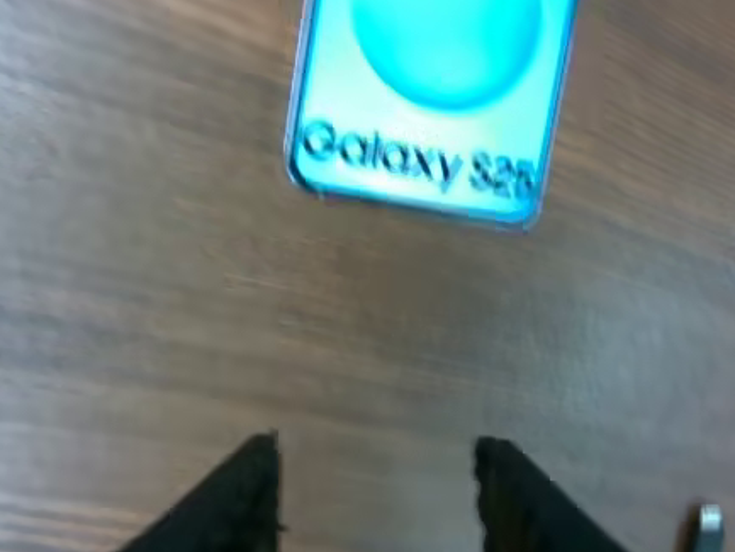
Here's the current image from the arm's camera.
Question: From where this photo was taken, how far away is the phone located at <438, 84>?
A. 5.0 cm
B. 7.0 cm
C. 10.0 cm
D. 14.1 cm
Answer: D

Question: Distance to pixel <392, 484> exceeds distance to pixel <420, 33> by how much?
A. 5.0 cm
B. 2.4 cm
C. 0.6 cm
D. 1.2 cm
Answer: B

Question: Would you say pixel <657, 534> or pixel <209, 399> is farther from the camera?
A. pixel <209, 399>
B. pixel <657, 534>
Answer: B

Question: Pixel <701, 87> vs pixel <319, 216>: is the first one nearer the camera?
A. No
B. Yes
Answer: A

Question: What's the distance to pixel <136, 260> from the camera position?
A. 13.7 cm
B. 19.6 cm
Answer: A

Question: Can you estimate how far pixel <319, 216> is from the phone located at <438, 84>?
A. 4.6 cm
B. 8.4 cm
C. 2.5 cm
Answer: A

